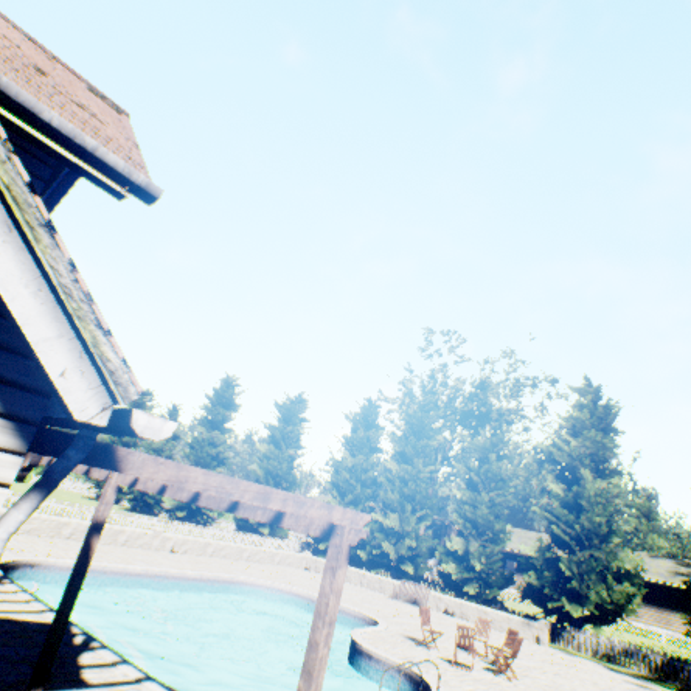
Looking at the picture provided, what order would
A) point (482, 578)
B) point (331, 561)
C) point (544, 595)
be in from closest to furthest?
point (331, 561), point (544, 595), point (482, 578)

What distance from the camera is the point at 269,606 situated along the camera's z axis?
22180 mm

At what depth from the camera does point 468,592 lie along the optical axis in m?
27.1

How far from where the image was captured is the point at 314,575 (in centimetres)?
2917

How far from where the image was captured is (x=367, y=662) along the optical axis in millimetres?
14003

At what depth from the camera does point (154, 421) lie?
272 cm

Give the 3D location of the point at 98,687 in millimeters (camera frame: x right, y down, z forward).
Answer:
(-3728, 5194, 7806)

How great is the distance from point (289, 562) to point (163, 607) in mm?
12482

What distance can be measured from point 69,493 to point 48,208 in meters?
57.7

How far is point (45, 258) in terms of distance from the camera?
246 cm

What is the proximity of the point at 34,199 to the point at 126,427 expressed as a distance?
1.21 m

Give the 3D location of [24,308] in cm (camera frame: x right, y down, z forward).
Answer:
(-154, -18, 246)

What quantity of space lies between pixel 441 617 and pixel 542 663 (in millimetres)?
6717

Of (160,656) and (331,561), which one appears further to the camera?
(160,656)

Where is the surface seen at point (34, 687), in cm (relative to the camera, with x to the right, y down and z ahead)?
(-427, 473, 714)

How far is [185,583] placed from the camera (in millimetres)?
20049

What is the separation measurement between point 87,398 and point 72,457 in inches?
23.4

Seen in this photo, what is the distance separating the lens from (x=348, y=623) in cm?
2019

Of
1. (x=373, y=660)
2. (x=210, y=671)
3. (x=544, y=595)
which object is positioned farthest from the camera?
(x=544, y=595)

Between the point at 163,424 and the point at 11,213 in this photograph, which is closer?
the point at 11,213

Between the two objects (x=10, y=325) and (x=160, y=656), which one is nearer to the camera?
(x=10, y=325)

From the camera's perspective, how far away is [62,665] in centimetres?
833

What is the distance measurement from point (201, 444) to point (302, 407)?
1039cm
